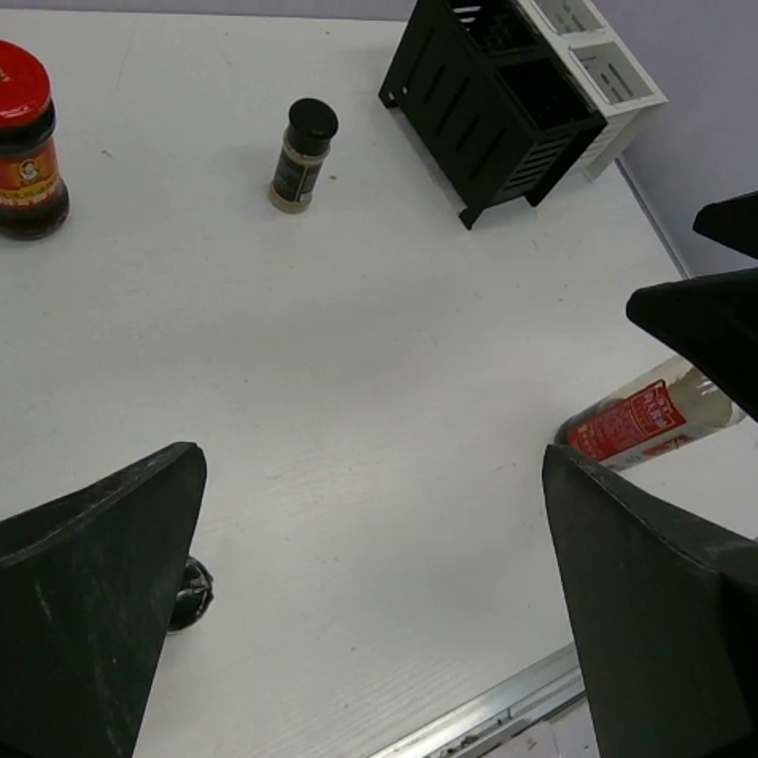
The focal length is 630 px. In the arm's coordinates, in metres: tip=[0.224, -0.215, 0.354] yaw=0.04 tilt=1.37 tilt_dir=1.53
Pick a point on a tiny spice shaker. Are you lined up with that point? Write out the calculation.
Tiny spice shaker: at (312, 131)
Going straight down, the gripper lands at: (206, 615)
Error right in the image ~ 0.019 m
Error up in the image ~ 0.355 m
Image right, in the arm's axes = (cos(yaw), sin(yaw)) = (cos(0.04), sin(0.04)) = (0.999, 0.040)
Image up, in the arm's axes = (-sin(yaw), cos(yaw)) = (-0.040, 0.999)
Move = error right * image right + error up * image up = 0.019 * (0.999, 0.040) + 0.355 * (-0.040, 0.999) = (0.005, 0.355) m
Target = tip + move = (0.224, -0.215) + (0.005, 0.355) = (0.229, 0.140) m
Distance to move = sqrt(0.005**2 + 0.355**2) = 0.355 m
Lined up (within 0.02 m)? 0.355 >= 0.02, so no
